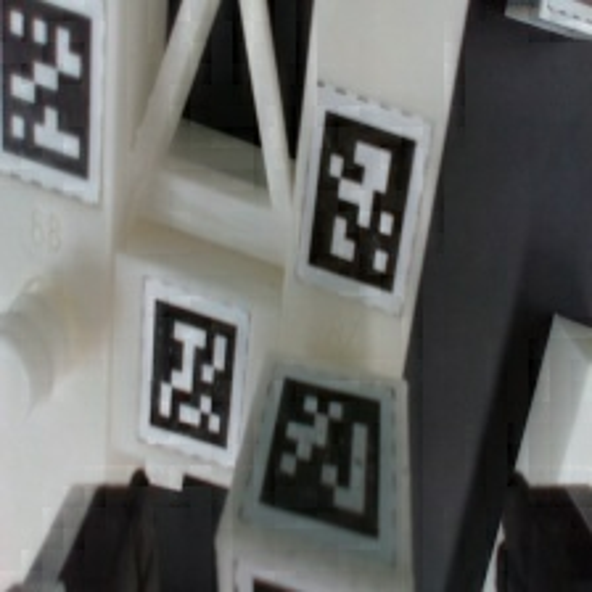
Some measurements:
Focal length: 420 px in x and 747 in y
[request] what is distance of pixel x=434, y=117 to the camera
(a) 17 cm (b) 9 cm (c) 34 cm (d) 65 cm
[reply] b
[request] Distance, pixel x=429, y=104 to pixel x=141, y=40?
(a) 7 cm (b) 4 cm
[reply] a
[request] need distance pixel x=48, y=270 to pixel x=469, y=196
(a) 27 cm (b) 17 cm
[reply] b
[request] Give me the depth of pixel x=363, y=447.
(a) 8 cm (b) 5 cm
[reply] a
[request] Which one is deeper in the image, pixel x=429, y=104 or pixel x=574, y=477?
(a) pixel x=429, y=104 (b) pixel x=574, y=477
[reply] b
